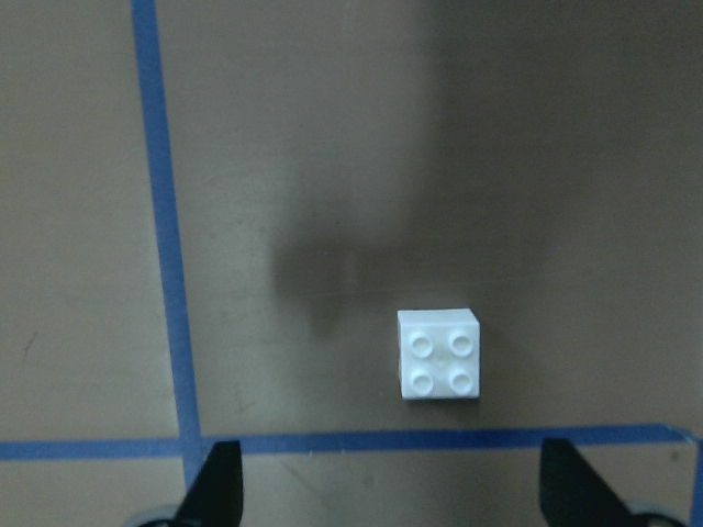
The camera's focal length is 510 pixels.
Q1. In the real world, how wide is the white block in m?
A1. 0.032

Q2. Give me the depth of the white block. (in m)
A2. 0.209

